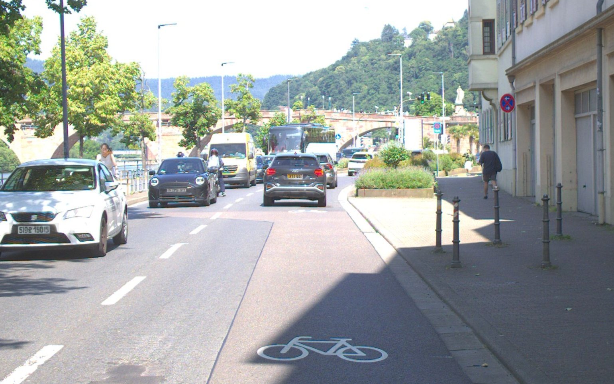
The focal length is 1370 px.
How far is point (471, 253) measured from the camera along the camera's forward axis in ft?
61.6

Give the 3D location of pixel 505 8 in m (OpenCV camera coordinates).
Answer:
(7.42, -6.79, 50.92)

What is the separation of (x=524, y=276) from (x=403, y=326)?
4.00 meters

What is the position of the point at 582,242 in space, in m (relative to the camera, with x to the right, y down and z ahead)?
(4.07, 0.74, 20.19)

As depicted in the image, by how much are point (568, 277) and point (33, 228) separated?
8059 millimetres

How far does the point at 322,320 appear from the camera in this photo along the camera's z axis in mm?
12277

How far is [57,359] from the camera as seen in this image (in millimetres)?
9839

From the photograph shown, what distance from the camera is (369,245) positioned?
69.6ft

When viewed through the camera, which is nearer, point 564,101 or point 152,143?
point 564,101

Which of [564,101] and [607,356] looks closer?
[607,356]

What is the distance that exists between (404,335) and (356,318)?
1177 millimetres

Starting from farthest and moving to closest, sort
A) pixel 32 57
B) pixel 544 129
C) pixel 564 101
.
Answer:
pixel 32 57 → pixel 544 129 → pixel 564 101

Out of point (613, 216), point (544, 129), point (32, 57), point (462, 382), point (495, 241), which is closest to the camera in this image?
point (462, 382)

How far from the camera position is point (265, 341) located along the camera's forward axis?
10.8 meters

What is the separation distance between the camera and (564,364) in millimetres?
9535

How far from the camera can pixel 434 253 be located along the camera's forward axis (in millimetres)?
18964

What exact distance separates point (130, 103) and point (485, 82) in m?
18.7

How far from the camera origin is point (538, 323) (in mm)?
11626

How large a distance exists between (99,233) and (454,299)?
7.42 m

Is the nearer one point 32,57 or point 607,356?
point 607,356

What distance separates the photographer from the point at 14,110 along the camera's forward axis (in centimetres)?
5095

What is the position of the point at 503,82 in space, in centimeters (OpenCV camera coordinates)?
(734, -406, 5103)

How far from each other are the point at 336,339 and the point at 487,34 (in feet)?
135
